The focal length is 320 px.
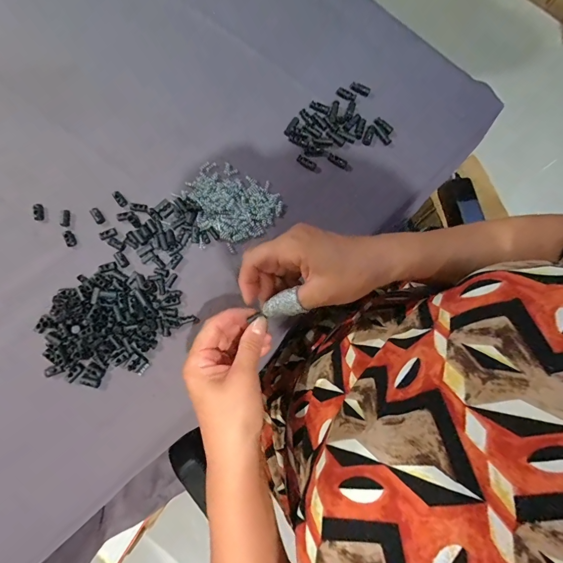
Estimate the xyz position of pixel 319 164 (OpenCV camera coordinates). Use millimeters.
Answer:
(47, -143, 399)

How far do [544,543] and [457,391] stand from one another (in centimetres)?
7.7

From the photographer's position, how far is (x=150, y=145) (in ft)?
1.350

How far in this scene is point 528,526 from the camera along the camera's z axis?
0.151m

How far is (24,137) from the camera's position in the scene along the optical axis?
414 millimetres

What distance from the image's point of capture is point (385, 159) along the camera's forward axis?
1.334 ft

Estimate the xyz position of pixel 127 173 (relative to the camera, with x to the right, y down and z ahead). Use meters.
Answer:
(-0.189, -0.133, 0.399)

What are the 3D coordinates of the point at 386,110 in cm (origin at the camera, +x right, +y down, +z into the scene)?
(19.0, -31.1, 59.1)

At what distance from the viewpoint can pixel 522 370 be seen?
18.8cm

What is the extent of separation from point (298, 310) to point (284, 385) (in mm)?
150

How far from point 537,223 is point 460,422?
222 millimetres

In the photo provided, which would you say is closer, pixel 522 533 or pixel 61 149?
pixel 522 533

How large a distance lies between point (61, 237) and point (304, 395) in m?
0.329

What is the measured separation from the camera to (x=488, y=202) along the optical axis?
795 mm

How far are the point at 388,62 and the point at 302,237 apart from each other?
1.418 ft

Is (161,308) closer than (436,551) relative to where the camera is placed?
No

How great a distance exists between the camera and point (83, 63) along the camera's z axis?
0.443 m

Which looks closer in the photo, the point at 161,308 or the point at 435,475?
the point at 435,475

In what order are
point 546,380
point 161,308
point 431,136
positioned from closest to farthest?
1. point 546,380
2. point 161,308
3. point 431,136

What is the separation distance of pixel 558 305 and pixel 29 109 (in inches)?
23.58

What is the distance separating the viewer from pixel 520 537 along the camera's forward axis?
0.151 m

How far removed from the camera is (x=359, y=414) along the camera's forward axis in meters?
0.238

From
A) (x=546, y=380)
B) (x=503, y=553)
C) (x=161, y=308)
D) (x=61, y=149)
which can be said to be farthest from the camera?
(x=61, y=149)
